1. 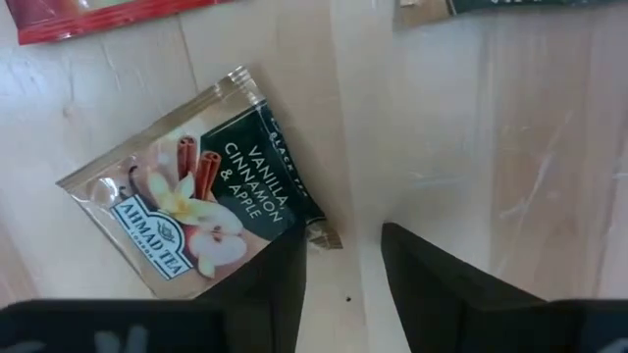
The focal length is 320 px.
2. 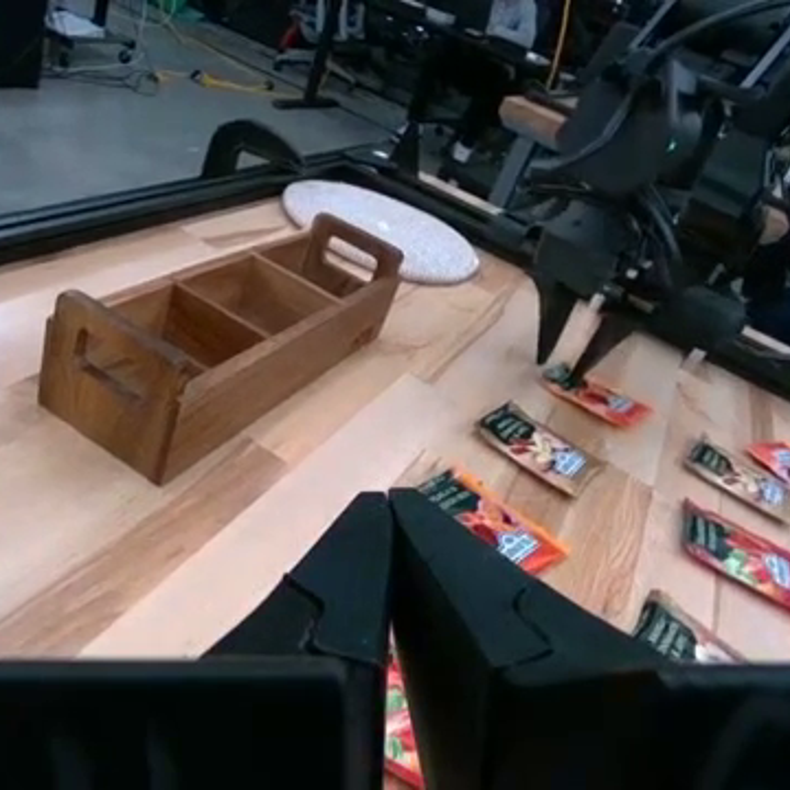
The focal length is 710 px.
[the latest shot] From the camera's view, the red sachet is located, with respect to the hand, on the right.
